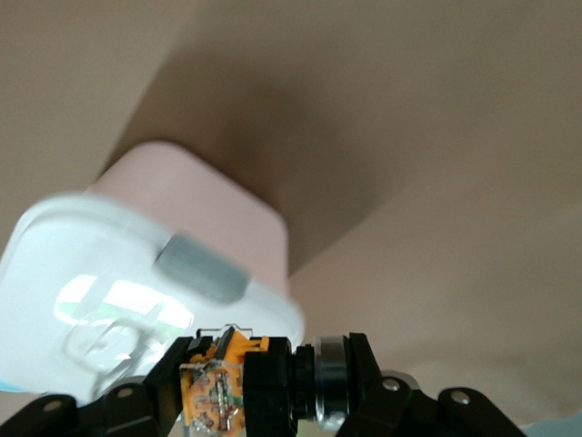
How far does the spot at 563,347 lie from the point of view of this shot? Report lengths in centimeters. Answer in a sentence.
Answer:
The z-distance from the camera to the spot at 563,347 is 52.8cm.
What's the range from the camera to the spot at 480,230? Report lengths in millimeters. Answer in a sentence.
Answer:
In camera coordinates, the spot at 480,230 has a depth of 398mm.
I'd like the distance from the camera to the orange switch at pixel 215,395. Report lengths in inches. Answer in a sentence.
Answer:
The orange switch at pixel 215,395 is at a depth of 5.0in.
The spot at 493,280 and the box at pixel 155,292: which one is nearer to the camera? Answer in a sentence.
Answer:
Of the spot at 493,280 and the box at pixel 155,292, the one in front from the camera's view is the box at pixel 155,292.
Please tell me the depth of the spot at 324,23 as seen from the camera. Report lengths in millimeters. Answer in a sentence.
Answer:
In this image, the depth of the spot at 324,23 is roughly 277mm.
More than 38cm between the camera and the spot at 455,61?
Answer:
no
